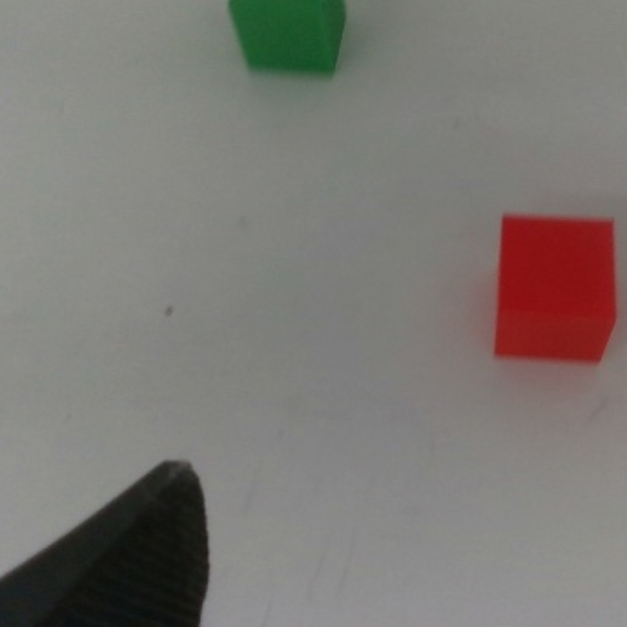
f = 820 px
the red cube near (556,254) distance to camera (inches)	14.1
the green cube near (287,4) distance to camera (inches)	17.4
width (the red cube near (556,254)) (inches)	1.9
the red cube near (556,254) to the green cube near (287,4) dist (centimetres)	20.7
